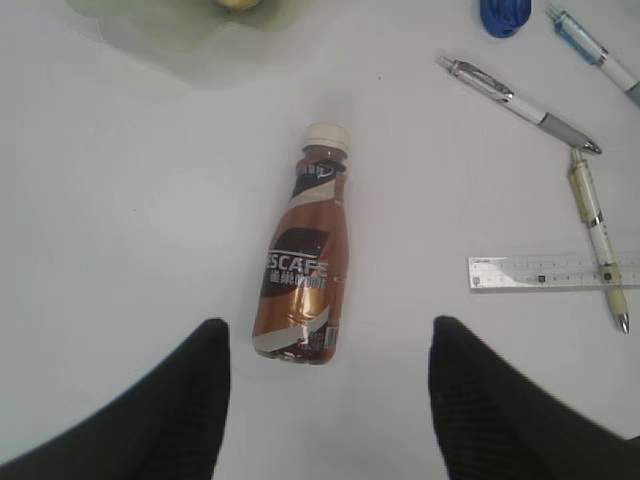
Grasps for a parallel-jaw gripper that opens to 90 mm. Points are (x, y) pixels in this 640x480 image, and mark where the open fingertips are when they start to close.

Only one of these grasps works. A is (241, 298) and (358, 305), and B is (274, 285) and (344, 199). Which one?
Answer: A

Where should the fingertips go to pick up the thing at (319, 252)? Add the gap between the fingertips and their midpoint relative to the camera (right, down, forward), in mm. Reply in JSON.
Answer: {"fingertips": [[257, 230], [363, 248]], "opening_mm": 77, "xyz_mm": [-7, 11, 348]}

